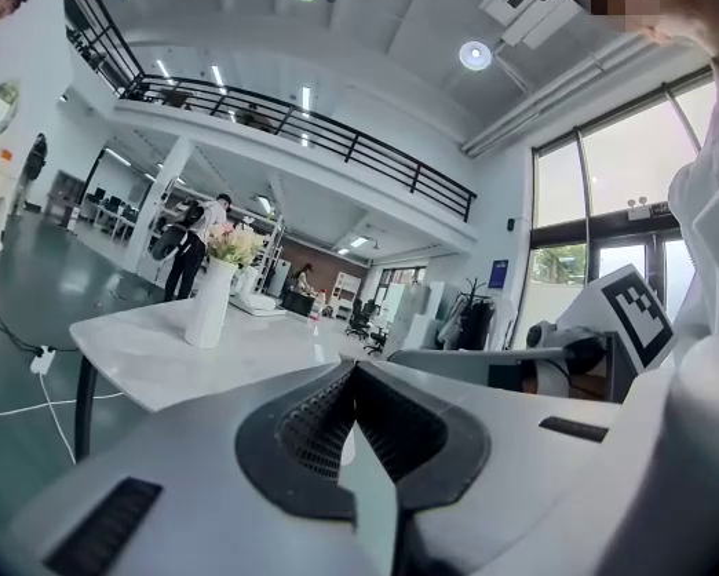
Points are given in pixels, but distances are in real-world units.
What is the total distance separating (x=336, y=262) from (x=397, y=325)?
382.6 centimetres

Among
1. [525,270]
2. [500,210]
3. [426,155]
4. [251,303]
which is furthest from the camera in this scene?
[426,155]

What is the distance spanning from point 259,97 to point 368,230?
3920 millimetres

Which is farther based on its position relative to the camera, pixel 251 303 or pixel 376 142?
pixel 376 142

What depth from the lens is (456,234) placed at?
3.563 meters

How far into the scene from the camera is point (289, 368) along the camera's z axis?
1.965ft

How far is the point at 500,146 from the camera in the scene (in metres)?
3.306

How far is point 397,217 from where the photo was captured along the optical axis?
3258 millimetres

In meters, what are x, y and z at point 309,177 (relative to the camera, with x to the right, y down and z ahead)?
(-0.775, -1.698, 2.869)

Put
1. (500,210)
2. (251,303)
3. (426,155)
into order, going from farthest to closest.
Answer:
(426,155)
(500,210)
(251,303)

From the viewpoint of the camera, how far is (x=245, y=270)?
3.296ft

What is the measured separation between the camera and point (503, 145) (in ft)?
10.656

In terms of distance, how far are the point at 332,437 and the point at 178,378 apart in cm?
42.6

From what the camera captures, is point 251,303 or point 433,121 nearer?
point 251,303

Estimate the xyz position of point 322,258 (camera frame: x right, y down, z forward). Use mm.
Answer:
(-1322, -1065, 7395)

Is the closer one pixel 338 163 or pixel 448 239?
pixel 338 163

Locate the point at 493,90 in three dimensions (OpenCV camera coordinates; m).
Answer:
(2.909, -4.049, 2.783)

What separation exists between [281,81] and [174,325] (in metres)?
7.180

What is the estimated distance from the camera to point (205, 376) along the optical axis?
0.376m

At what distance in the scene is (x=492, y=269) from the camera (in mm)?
3099

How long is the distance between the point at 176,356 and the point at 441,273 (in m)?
4.607

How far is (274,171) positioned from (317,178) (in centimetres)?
94.3

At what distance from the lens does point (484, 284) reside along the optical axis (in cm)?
318.8
